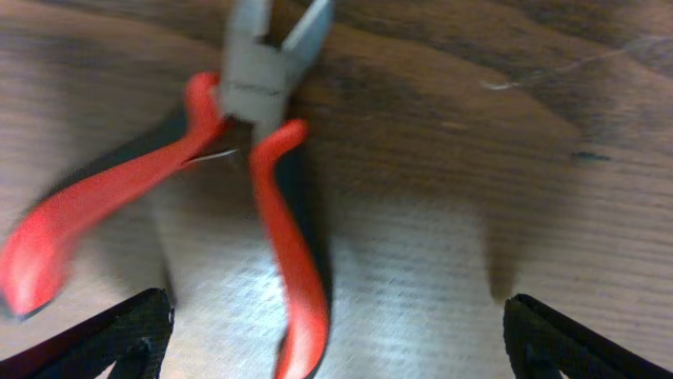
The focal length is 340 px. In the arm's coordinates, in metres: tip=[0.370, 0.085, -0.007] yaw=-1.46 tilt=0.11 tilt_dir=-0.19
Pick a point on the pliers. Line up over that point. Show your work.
Pliers: at (263, 68)
Spot straight below the gripper: (335, 297)
Error right in the picture ≈ -0.016 m
Error up in the picture ≈ 0.063 m
Picture right, in the arm's axes = (cos(yaw), sin(yaw)) = (cos(-1.46), sin(-1.46)) = (0.111, -0.994)
Picture up, in the arm's axes = (-sin(yaw), cos(yaw)) = (0.994, 0.111)
Move = error right * picture right + error up * picture up = -0.016 * (0.111, -0.994) + 0.063 * (0.994, 0.111) = (0.061, 0.023) m
Target = tip + move = (0.370, 0.085) + (0.061, 0.023) = (0.431, 0.108) m
Distance to move = sqrt(0.061^2 + 0.023^2) = 0.065 m
Lined up already (within 0.02 m)? 0.065 >= 0.02, so no
